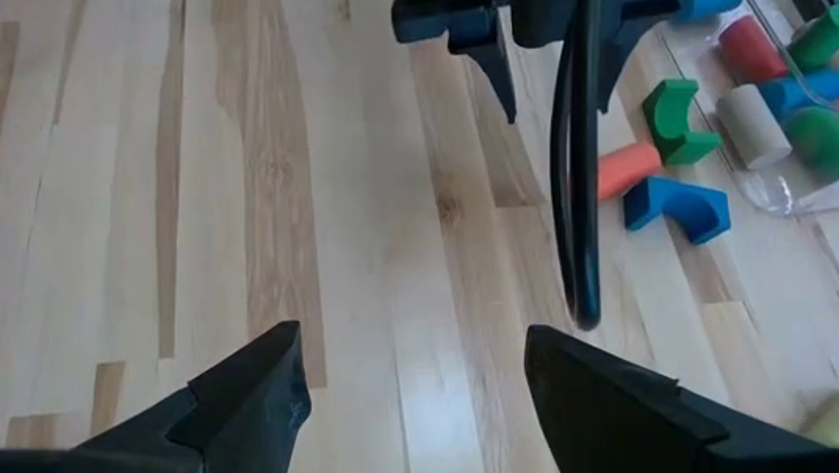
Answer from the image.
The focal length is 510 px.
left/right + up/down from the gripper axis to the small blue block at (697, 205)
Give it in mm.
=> The gripper should go 221 mm right and 37 mm down.
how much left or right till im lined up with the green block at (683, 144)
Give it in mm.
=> 224 mm right, roughly.
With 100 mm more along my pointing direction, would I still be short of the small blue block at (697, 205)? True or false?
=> true
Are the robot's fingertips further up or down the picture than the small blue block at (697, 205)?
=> The robot's fingertips are further down in the picture.
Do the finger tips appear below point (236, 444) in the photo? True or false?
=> False.
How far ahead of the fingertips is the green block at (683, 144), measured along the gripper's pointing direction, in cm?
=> 29.4 cm more.
